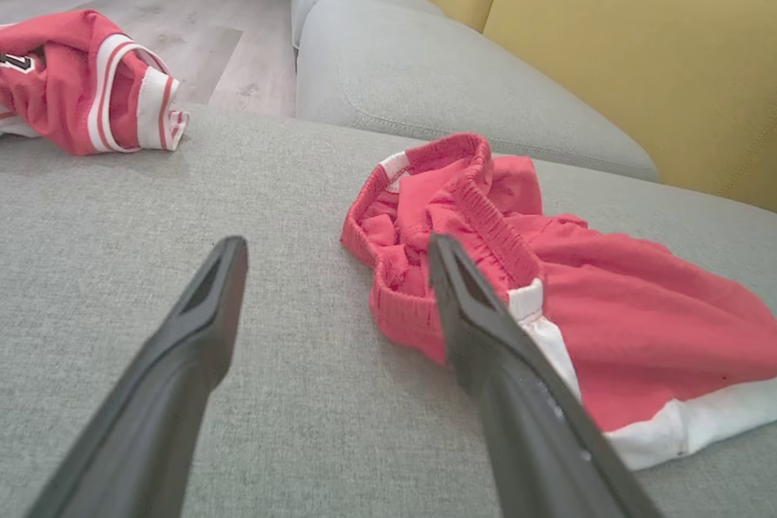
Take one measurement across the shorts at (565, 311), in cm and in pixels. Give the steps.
Physical size: about 24.6 cm
Opposite edges: (361, 190), (758, 426)
Size in pixels = sqrt((758 - 361)^2 + (426 - 190)^2) = 462 px
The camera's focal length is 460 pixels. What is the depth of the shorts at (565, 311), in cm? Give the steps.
Depth = focal length * physical size / size in pixels = 460 * 24.6 / 462 = 24.5 cm
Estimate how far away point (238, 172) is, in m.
0.327
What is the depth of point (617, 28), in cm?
94.8
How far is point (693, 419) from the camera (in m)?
0.220
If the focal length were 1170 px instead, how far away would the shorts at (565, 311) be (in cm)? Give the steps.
Depth = focal length * physical size / size in pixels = 1170 * 24.6 / 462 = 62.3 cm
